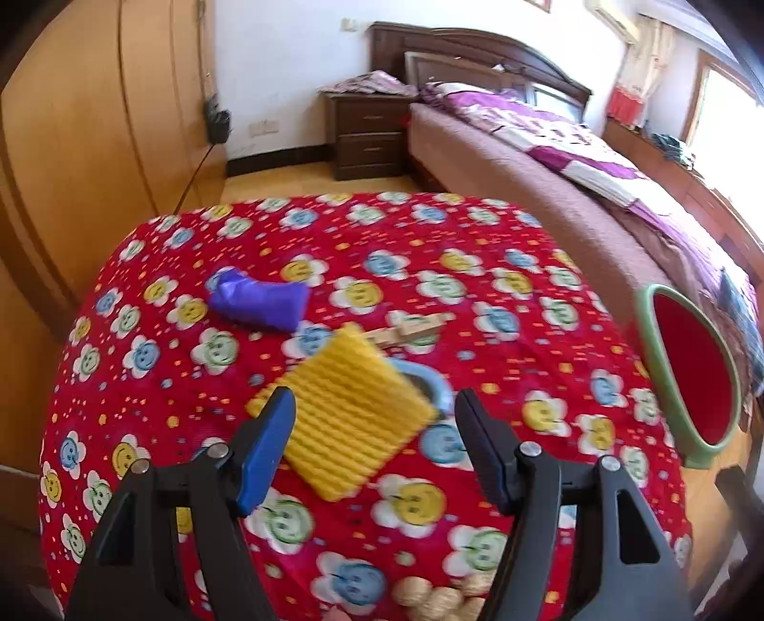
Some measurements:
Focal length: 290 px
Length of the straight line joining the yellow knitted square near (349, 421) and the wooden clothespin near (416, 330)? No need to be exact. 8 cm
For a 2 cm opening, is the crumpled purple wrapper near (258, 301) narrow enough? no
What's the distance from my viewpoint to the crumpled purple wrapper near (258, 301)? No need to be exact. 20 cm
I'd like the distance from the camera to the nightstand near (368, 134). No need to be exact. 137 cm
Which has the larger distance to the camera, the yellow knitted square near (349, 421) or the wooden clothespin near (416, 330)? the wooden clothespin
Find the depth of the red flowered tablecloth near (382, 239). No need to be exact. 29 cm
